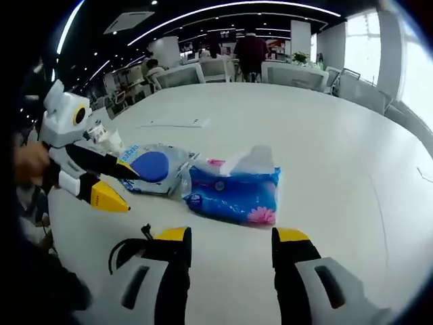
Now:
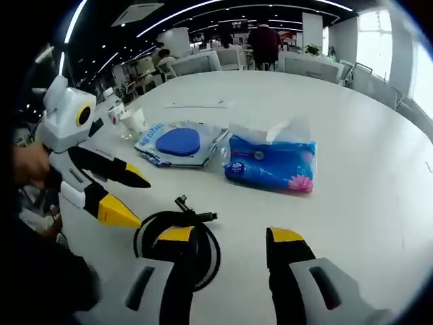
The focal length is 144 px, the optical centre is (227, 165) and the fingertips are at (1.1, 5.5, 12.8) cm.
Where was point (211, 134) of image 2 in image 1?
[179, 159]
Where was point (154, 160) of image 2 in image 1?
[127, 185]
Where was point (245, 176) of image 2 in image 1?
[204, 208]
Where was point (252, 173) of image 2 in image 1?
[210, 206]
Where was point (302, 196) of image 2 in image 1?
[263, 228]
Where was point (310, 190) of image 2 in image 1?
[272, 223]
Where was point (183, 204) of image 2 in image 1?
[148, 233]
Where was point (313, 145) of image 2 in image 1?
[277, 174]
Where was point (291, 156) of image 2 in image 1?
[251, 187]
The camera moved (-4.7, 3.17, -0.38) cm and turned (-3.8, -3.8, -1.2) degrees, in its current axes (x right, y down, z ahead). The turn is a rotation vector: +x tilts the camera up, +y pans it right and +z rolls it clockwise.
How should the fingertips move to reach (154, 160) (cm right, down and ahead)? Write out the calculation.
Same point in image 1: (127, 185)
Lens distortion: too large to triangulate
Depth by eye ≈ 27.1 cm
Right of the camera ≈ -15.2 cm
Down from the camera ≈ -1.0 cm
From the fingertips = (right, down, depth) - fingertips = (-15.2, -1.0, 27.1) - (1.1, 5.5, 12.8) = (-16.3, -6.5, 14.3) cm
Between the fingers? no
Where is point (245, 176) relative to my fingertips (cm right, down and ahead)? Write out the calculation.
Same point in image 1: (204, 208)
Lens distortion: small
With the camera's turn undone = (204, 208) rotated by (3.8, 3.8, 1.2) degrees = (213, 197)
Parallax in x = 213 - 245 = -32 px
Pixels from centre = 213 - 227 = -14 px
Depth = (focal length × move right - pixels from centre × move ahead) / parallax = (144 × (-4.7) - (-14) × (-0.38)) / (-32) = (-676.8 - 5.32) / (-32) = -682.12 / (-32) = 21.3 cm
Right of the camera = (x - centre x) × depth / focal length = (245 - 227) × 21.3 / 144 = 2.7 cm
Down from the camera = (y - centre y) × depth / focal length = (176 - 165) × 21.3 / 144 = 1.6 cm
From the fingertips = (right, down, depth) - fingertips = (2.7, 1.6, 21.3) - (1.1, 5.5, 12.8) = (1.6, -3.9, 8.5) cm
Between the fingers? no
